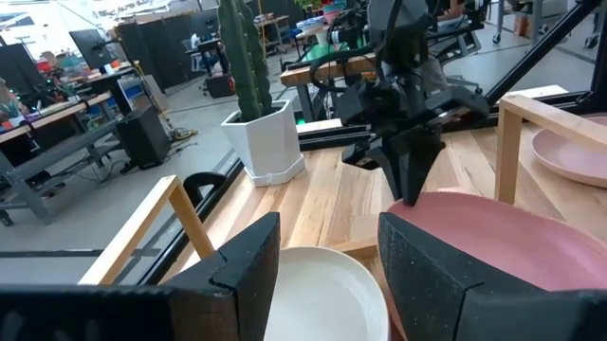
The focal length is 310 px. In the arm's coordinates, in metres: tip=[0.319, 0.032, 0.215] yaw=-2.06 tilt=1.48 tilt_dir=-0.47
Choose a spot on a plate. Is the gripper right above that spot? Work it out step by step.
Plate: at (327, 308)
Going straight down, the gripper lands: below the picture
Offset right in the picture ≈ -0.039 m
Offset up in the picture ≈ 0.152 m
Picture right, in the arm's axes = (cos(yaw), sin(yaw)) = (cos(-2.06), sin(-2.06)) = (-0.470, -0.883)
Picture up, in the arm's axes = (-sin(yaw), cos(yaw)) = (0.883, -0.470)
Move = offset right × picture right + offset up × picture up = -0.039 × (-0.470, -0.883) + 0.152 × (0.883, -0.470) = (0.153, -0.037) m
Goal = tip + move = (0.319, 0.032) + (0.153, -0.037) = (0.472, -0.005) m
Distance to move = √(0.153² + (-0.037)²) = 0.157 m
Lined up (within 0.02 m)? 0.157 ≥ 0.02, so no
